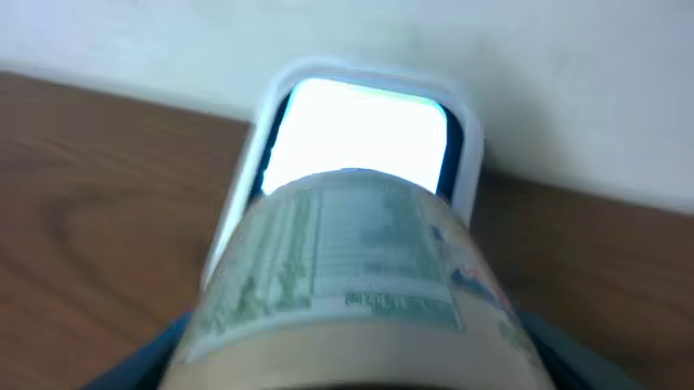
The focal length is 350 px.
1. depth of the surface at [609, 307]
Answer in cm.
16.8 centimeters
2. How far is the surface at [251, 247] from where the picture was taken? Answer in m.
0.070 meters
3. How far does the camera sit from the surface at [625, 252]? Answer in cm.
18.1 centimeters
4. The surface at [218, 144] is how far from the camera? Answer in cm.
23.2 centimeters
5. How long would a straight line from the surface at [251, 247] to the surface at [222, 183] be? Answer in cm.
15.7 centimeters
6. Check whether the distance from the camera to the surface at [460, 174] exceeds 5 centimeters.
yep
